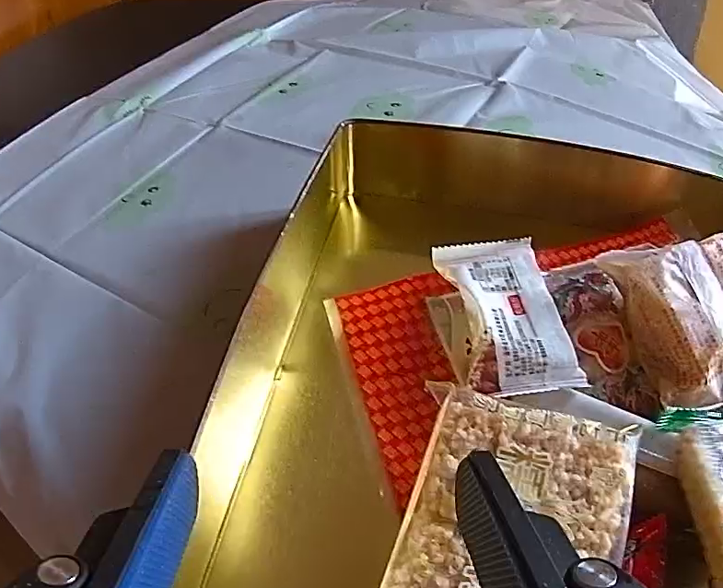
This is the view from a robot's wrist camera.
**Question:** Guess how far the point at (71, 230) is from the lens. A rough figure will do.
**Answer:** approx. 32 cm

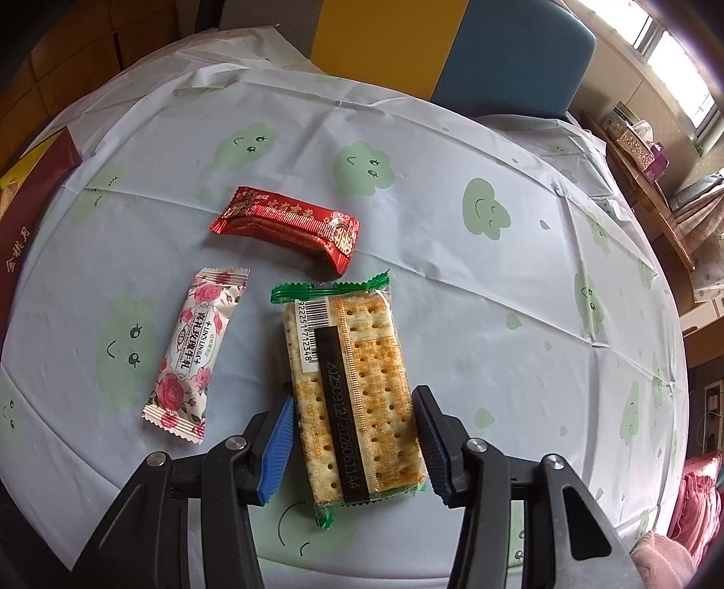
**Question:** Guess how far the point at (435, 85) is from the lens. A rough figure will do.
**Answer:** approx. 53 cm

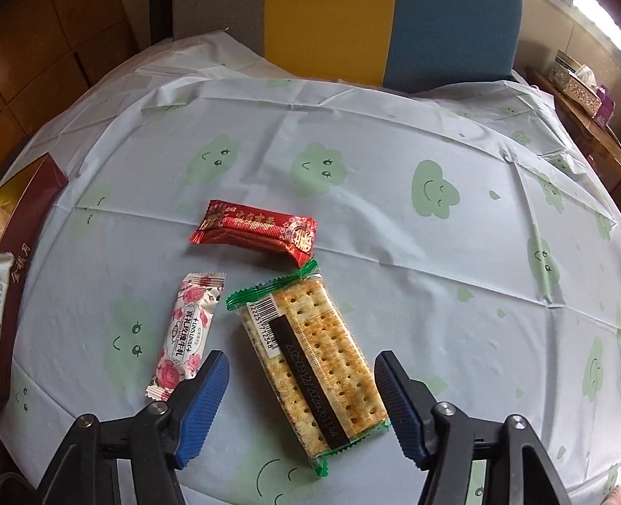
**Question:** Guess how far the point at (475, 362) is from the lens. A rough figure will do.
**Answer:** approx. 14 cm

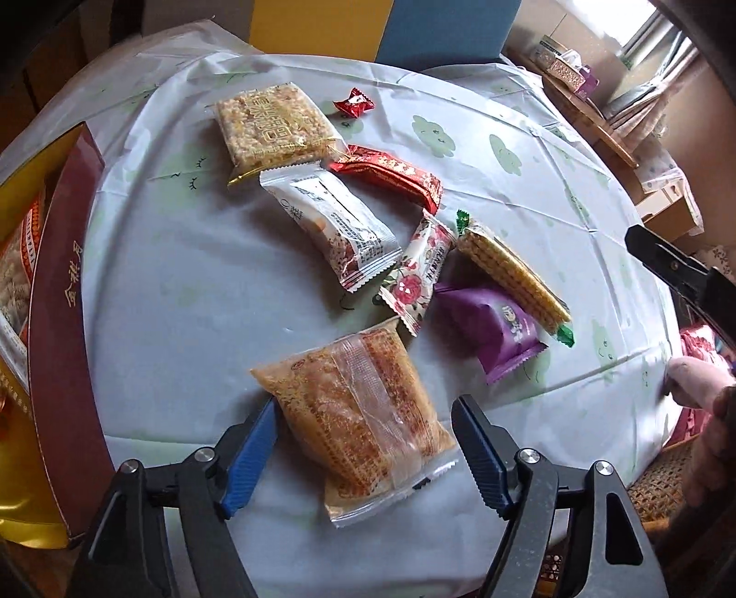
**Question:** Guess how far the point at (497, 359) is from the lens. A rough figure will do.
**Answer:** approx. 14 cm

